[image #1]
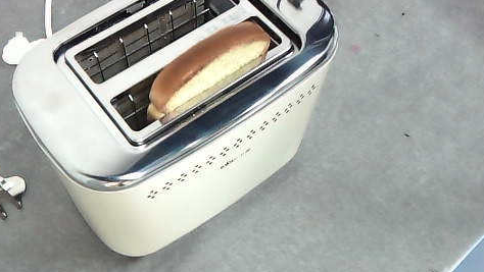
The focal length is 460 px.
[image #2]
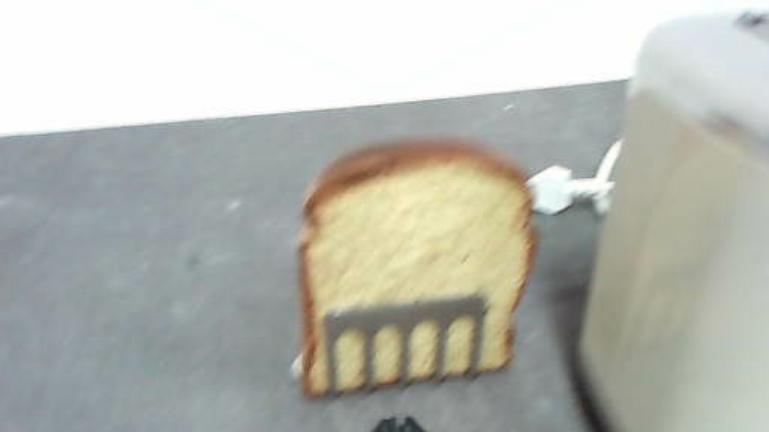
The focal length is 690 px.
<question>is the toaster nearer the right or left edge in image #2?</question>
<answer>right</answer>
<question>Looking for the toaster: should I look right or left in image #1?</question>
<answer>left</answer>
